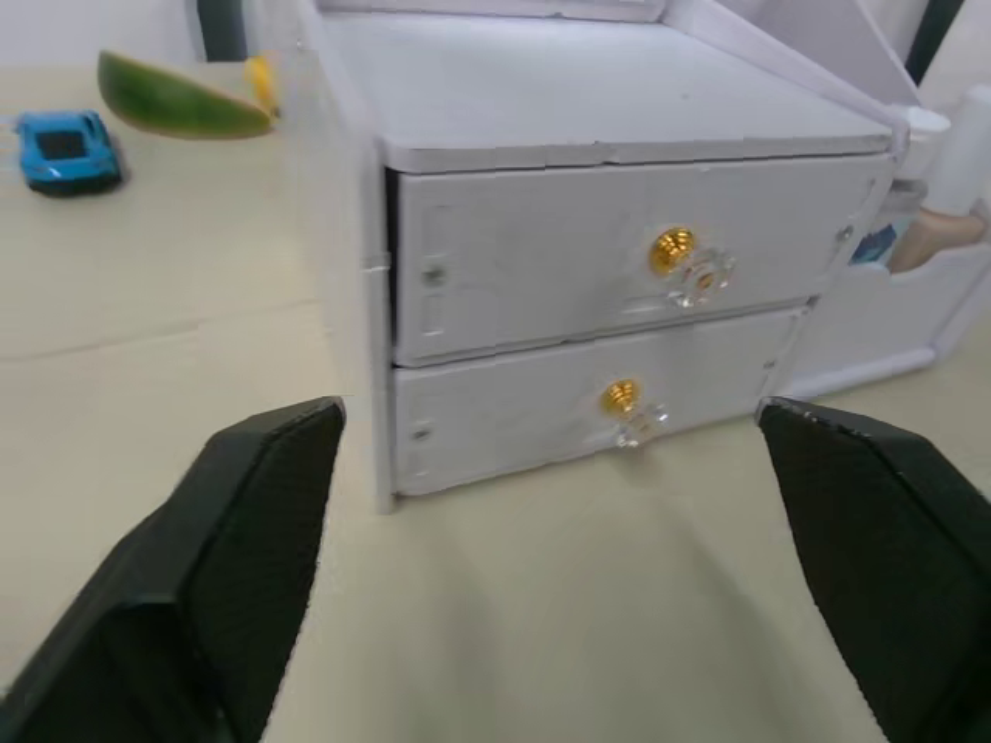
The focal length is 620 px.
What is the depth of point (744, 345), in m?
0.205
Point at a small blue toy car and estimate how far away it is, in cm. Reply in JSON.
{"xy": [67, 147], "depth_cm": 33.0}
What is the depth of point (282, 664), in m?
0.072
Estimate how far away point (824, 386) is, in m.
0.253
